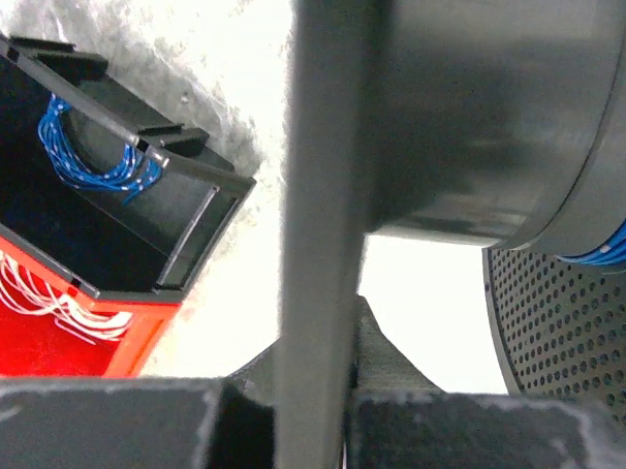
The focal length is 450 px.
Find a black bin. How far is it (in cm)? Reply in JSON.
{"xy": [127, 250], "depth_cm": 34.7}
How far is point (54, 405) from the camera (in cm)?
3.3
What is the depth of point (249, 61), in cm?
31.3
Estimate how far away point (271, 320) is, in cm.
38.0
